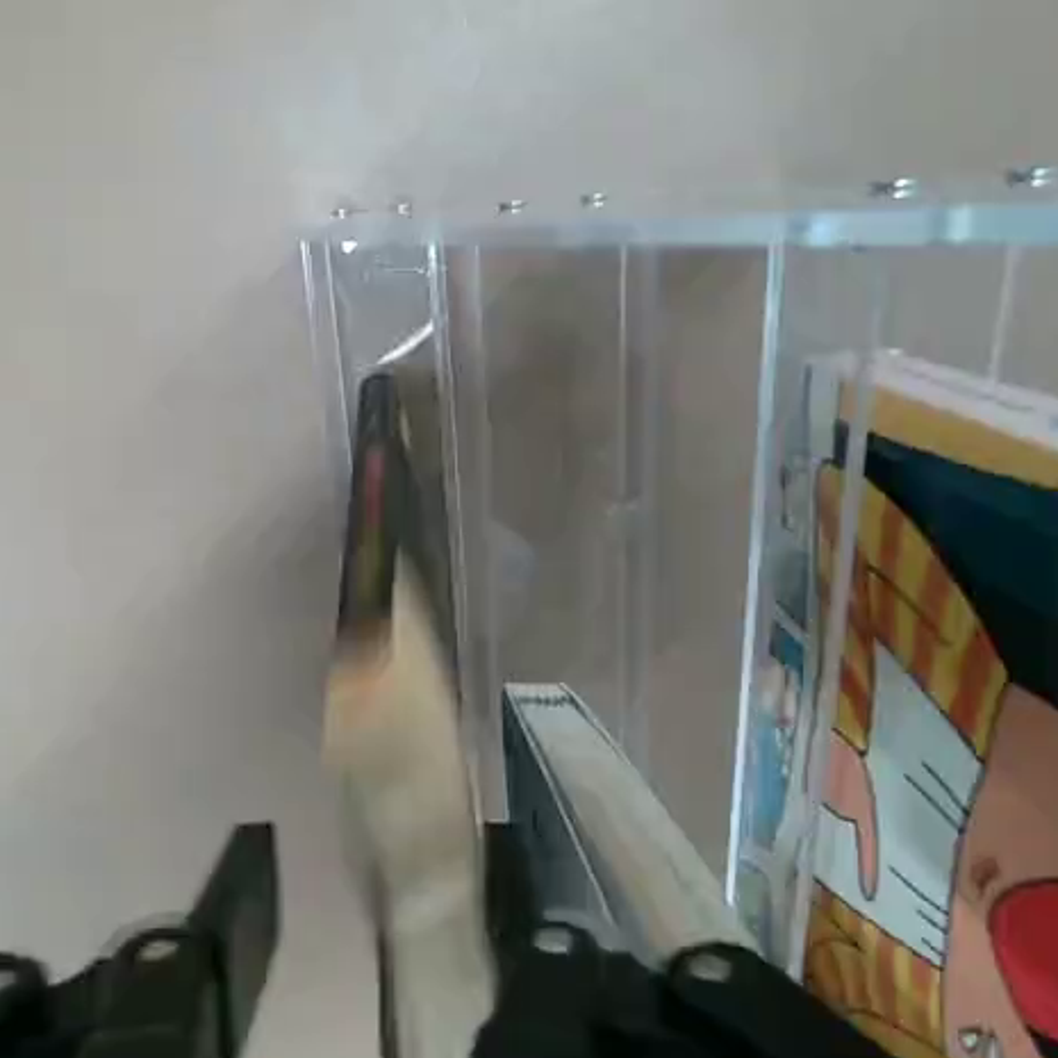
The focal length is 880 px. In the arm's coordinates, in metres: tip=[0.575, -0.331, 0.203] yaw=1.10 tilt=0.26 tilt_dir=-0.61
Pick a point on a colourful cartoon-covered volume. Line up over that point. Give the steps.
Colourful cartoon-covered volume: at (979, 685)
Where the gripper would land: (384, 858)
Gap right in the image ≈ 0.081 m
Gap up in the image ≈ 0.049 m
Image right, in the arm's axes = (cos(yaw), sin(yaw)) = (cos(1.10), sin(1.10)) = (0.454, 0.891)
Image up, in the arm's axes = (-sin(yaw), cos(yaw)) = (-0.891, 0.454)
Move = gap right · image right + gap up · image up = 0.081 · (0.454, 0.891) + 0.049 · (-0.891, 0.454) = (-0.007, 0.094) m
Goal = tip + move = (0.575, -0.331) + (-0.007, 0.094) = (0.568, -0.237) m
Distance to move = √((-0.007)² + 0.094²) = 0.094 m
Lined up already (within 0.02 m)? 0.094 ≥ 0.02, so no
